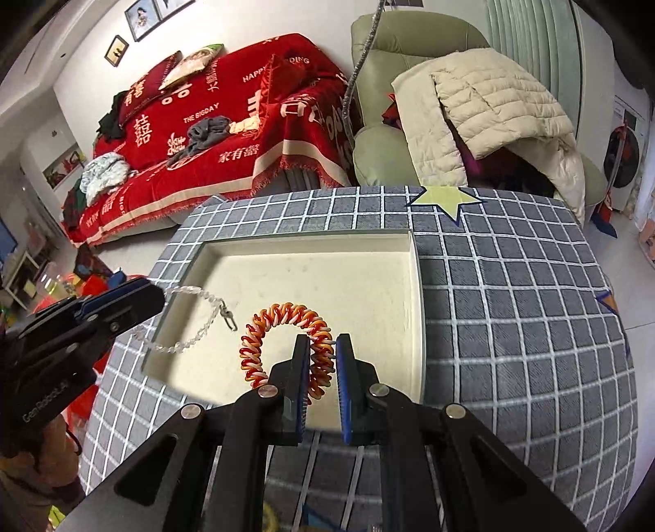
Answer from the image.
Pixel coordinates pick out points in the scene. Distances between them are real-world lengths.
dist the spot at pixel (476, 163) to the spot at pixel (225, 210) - 55.5 cm.
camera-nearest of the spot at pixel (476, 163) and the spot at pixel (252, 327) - The spot at pixel (252, 327).
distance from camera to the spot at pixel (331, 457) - 17.4 cm.
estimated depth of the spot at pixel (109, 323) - 9.6 cm.
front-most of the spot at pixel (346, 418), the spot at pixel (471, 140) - The spot at pixel (346, 418).
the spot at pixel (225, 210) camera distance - 44.7 cm.
